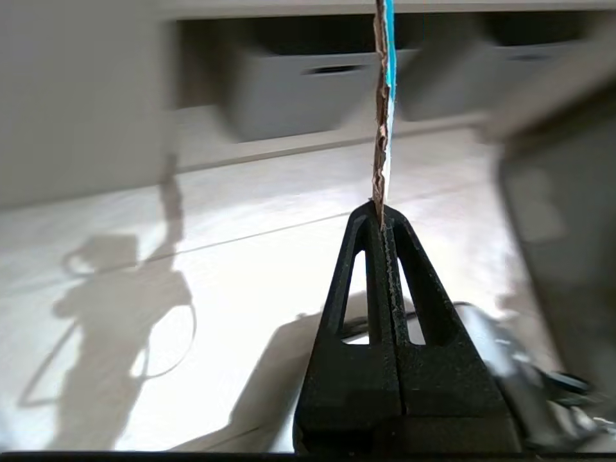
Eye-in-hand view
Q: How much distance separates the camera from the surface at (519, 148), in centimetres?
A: 89 centimeters
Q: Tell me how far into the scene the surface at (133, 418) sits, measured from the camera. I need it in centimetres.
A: 71 centimeters
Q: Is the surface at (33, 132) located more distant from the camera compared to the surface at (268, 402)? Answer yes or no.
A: No
